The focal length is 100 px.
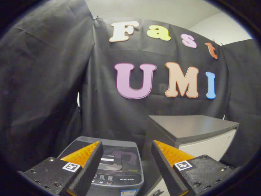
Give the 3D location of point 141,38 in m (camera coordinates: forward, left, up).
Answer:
(0.714, -0.097, 0.592)

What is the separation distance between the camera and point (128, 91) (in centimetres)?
75.2

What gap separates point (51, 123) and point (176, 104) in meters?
0.86

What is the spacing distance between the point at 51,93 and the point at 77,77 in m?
0.23

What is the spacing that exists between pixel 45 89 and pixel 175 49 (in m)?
0.98

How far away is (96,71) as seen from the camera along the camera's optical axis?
73.6cm

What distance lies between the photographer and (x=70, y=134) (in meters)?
0.55

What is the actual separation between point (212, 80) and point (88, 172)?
1111mm

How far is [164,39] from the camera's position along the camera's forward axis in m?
0.72

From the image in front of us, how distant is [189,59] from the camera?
0.72m

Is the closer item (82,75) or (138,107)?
(82,75)

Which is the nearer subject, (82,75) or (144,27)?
(82,75)

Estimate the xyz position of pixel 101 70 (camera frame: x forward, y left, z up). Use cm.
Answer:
(75.5, 22.8, 25.7)

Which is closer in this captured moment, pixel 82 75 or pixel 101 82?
pixel 82 75

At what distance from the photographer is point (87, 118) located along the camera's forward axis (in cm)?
66.2

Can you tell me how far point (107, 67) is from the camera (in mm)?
755

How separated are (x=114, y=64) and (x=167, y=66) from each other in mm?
404

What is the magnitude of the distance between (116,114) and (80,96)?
32.0 cm

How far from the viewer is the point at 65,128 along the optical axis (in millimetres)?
533

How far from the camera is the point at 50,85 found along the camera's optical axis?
362 millimetres

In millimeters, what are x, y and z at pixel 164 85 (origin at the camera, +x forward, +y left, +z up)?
(716, -255, 113)
